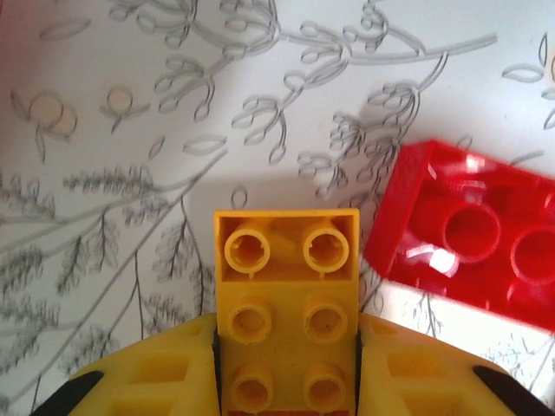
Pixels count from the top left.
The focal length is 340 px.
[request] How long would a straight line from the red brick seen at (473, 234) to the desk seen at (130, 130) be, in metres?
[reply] 0.089m
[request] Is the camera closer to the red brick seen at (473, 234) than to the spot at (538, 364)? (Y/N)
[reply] Y
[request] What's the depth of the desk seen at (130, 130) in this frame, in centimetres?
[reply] 9.1cm
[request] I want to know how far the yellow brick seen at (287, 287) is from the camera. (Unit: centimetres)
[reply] 7.3cm
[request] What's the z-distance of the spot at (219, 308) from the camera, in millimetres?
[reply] 75mm
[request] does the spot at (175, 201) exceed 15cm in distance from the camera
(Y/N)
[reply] N
